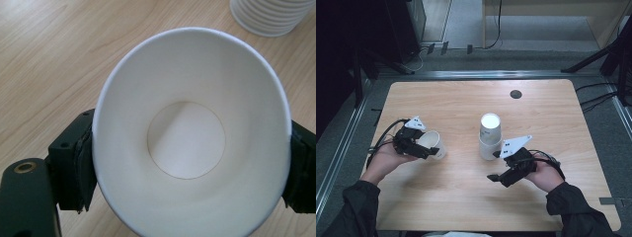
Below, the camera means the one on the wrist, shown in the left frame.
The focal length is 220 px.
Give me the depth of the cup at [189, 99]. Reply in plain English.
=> From the lens, the cup at [189, 99] is about 13.3 cm away.
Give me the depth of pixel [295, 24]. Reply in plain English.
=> From the lens, pixel [295, 24] is about 20.4 cm away.
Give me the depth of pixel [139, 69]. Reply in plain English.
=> From the lens, pixel [139, 69] is about 9.0 cm away.
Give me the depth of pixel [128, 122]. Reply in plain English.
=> From the lens, pixel [128, 122] is about 10.0 cm away.
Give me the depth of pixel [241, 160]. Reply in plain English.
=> From the lens, pixel [241, 160] is about 9.9 cm away.
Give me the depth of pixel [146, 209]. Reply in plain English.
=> From the lens, pixel [146, 209] is about 8.2 cm away.
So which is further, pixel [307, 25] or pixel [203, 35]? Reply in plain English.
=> Of pixel [307, 25] and pixel [203, 35], the one with the larger depth is pixel [307, 25].
